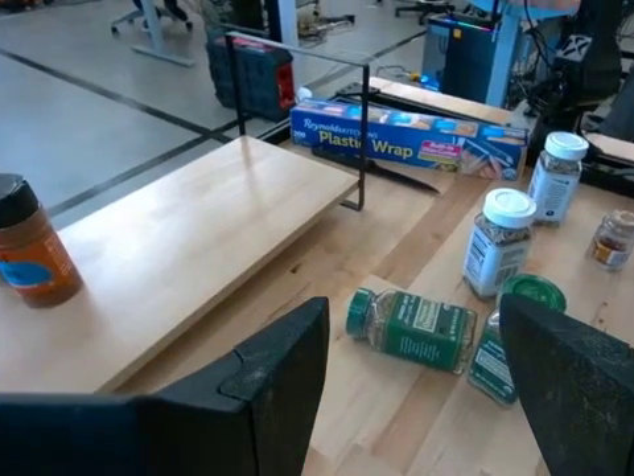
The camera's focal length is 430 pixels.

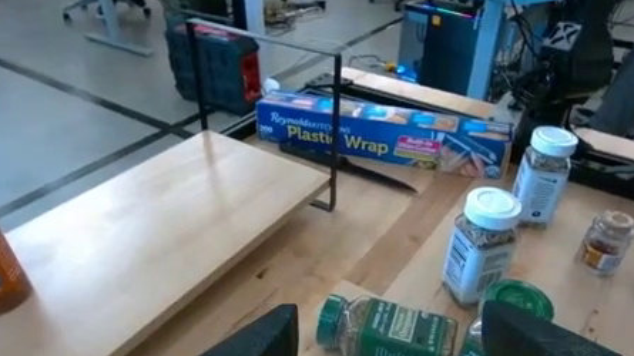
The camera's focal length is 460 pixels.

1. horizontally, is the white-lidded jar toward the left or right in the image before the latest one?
Right.
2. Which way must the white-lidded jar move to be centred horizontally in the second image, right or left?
Left.
